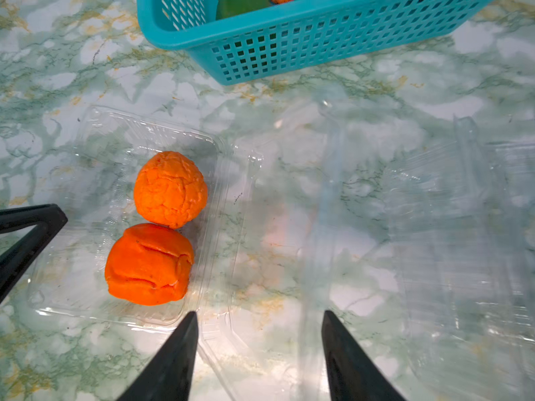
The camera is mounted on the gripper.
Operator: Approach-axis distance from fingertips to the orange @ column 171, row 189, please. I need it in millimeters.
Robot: About 123 mm.
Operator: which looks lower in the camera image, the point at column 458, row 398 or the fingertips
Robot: The point at column 458, row 398.
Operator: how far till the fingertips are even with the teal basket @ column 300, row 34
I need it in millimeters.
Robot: About 185 mm.
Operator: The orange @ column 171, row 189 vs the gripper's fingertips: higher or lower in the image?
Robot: Higher.
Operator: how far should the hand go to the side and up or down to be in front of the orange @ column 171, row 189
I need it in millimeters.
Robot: Left by 76 mm, then up by 1 mm.
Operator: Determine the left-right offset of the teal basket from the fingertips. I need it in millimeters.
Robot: Right by 41 mm.
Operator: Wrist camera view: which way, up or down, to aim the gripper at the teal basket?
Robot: Up.
